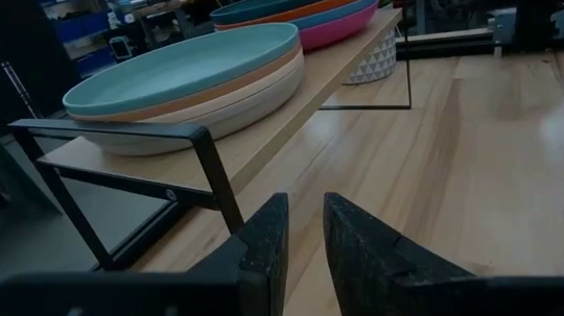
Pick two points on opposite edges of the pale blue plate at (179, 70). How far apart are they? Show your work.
True size: about 17.4 cm
Edge pixels: (66, 108), (297, 30)
Apparent size = sqrt((297 - 66)^2 + (108 - 30)^2) = 244 px
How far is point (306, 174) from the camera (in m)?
0.42
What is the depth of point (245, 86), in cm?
18.1
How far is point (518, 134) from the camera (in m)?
0.39
